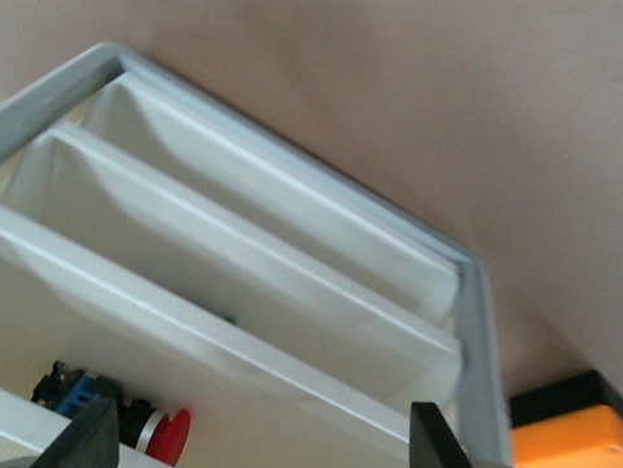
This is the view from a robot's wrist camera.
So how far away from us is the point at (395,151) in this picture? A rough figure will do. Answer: The camera is 314 mm from the point at (395,151).
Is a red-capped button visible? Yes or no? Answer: yes
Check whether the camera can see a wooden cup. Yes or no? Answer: no
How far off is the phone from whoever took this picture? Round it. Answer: I don't see any phone in this image.
